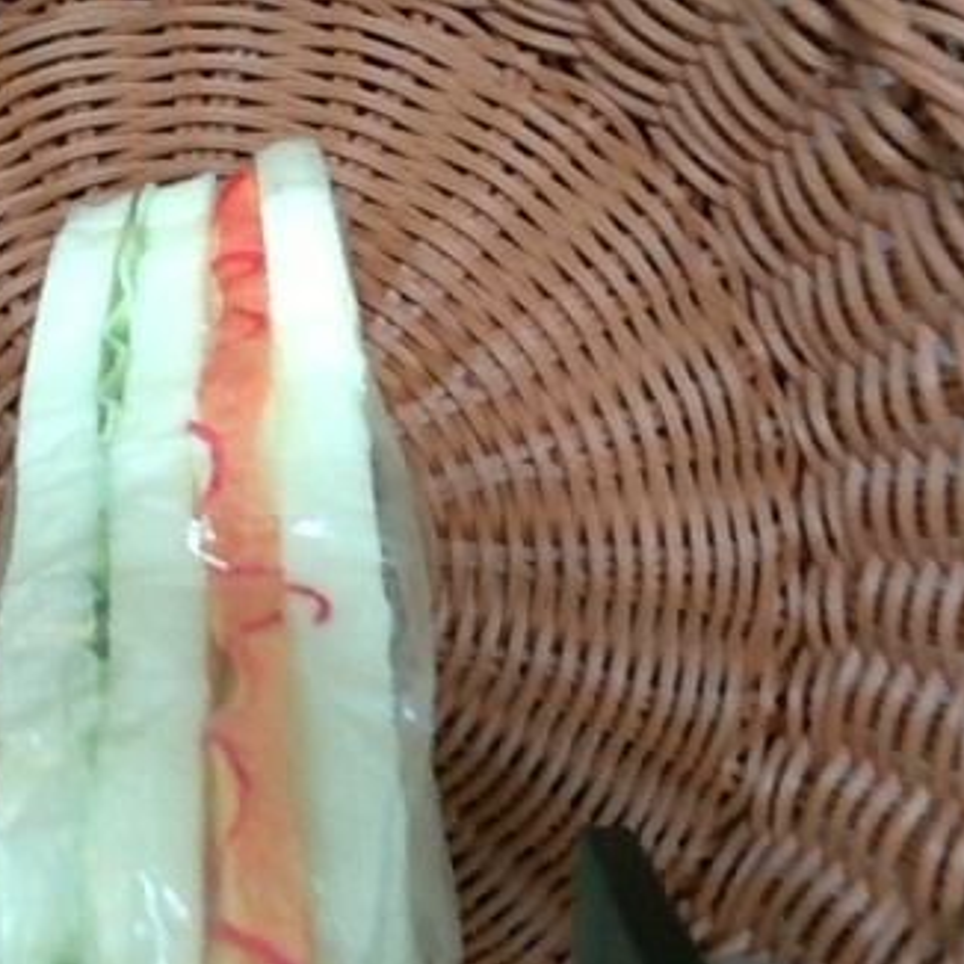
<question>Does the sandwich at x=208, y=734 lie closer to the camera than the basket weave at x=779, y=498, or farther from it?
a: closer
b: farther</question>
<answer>a</answer>
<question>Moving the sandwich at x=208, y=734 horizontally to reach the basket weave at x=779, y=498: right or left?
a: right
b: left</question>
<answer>a</answer>
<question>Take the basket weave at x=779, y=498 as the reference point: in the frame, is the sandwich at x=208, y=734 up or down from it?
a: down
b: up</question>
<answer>a</answer>
